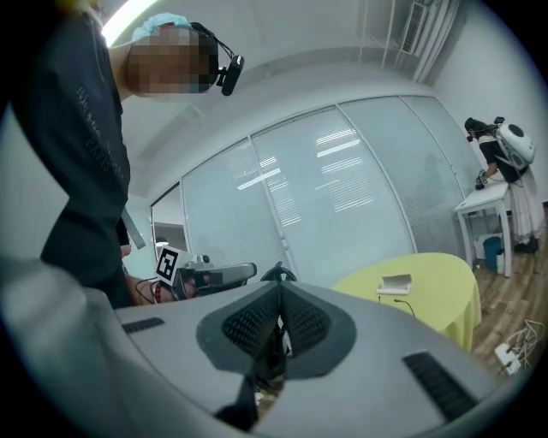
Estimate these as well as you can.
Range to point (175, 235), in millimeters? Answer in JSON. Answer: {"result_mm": 1604}
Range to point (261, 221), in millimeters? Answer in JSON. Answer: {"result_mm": 1133}
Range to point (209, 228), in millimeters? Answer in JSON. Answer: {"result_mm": 1250}
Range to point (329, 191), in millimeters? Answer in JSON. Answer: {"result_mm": 1045}
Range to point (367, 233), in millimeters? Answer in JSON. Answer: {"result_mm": 937}
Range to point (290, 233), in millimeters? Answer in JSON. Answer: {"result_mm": 1068}
